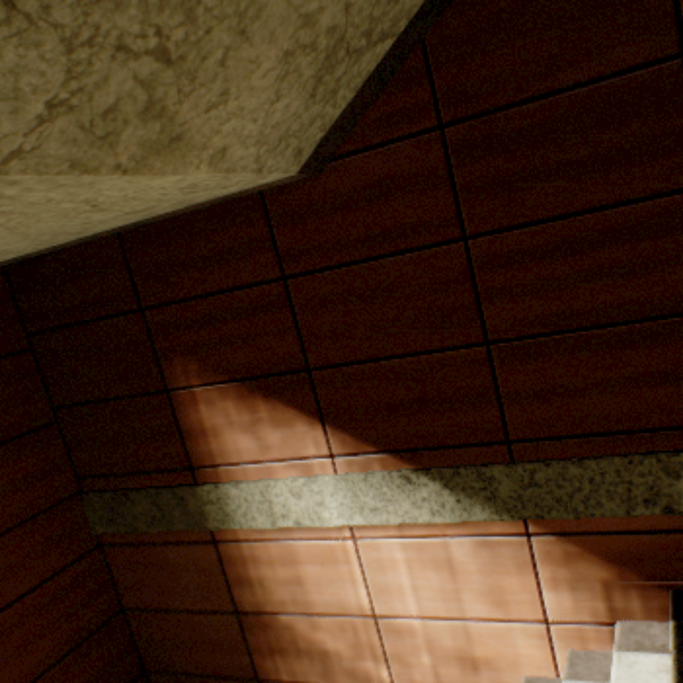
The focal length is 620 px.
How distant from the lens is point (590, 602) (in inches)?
117

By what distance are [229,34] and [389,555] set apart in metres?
2.68

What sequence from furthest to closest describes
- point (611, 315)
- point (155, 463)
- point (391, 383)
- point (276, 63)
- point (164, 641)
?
point (164, 641)
point (155, 463)
point (391, 383)
point (611, 315)
point (276, 63)

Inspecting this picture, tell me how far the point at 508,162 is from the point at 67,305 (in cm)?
285

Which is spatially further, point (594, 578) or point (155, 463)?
point (155, 463)

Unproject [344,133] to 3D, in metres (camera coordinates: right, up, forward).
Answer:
(0.03, 0.96, 2.90)

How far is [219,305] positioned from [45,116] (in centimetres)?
196

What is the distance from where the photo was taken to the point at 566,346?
2.71m

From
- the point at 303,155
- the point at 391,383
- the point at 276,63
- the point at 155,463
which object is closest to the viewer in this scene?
the point at 276,63

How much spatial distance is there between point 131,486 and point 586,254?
3.20m

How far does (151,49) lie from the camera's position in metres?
1.69

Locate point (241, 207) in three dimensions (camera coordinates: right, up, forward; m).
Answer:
(-0.50, 0.69, 3.34)

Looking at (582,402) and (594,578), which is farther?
(594,578)

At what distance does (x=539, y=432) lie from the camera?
2873 millimetres

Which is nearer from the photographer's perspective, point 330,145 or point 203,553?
point 330,145

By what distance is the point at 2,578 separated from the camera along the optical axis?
156 inches

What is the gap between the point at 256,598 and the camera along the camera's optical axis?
4.00 metres

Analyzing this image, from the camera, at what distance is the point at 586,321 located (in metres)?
2.65

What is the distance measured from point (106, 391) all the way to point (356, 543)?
1.85 meters

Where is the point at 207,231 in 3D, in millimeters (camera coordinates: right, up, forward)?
(-693, 591, 3468)

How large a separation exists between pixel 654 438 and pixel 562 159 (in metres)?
1.29

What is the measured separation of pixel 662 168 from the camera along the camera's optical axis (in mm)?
2365

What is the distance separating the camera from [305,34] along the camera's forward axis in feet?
6.83
